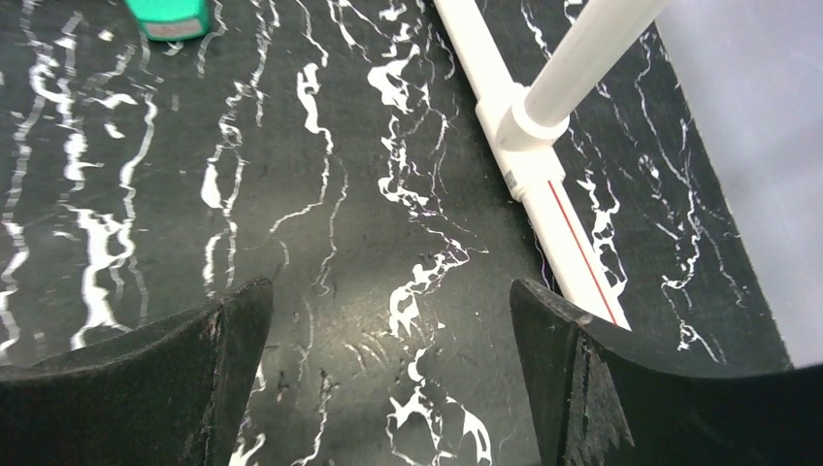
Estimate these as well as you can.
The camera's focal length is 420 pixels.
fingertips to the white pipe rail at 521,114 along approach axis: 113 mm
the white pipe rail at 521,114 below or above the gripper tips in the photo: above
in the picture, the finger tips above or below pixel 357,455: above
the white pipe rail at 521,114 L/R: right
